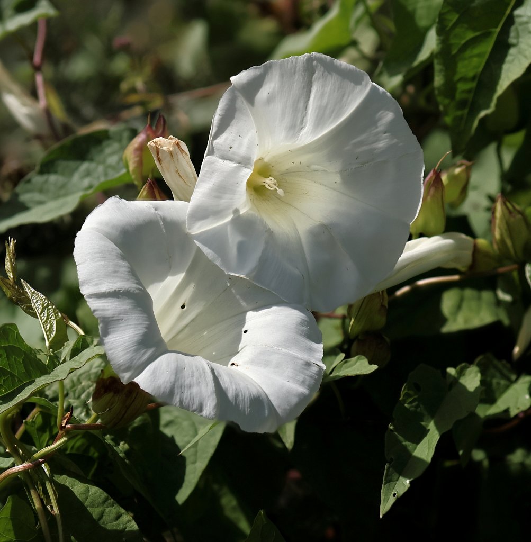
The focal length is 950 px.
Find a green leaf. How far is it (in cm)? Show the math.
Pixel: (424, 423)
Endpoints: (379, 512), (463, 363)
Size in pixels = √((463 - 379)² + (512 - 363)²) = 171 px
Real size ≈ 4.1 cm
Depth = focal length · real size / size in pixels = 950 · 4.1 / 171 = 22.8 cm
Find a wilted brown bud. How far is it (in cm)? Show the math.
Pixel: (142, 153)
Endpoints: (134, 183), (160, 115)
Size in pixels = √((160 - 134)² + (183 - 115)²) = 73 px
Real size ≈ 2.0 cm
Depth = focal length · real size / size in pixels = 950 · 2.0 / 73 = 26.0 cm
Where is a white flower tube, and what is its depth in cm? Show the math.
Pixel: (308, 181)
Endpoints: (306, 305), (312, 53)
Size in pixels = √((312 - 306)² + (305 - 53)²) = 252 px
Real size ≈ 6.0 cm
Depth = focal length · real size / size in pixels = 950 · 6.0 / 252 = 22.6 cm
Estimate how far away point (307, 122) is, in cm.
22.6
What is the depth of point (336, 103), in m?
0.225
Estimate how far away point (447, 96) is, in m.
0.268
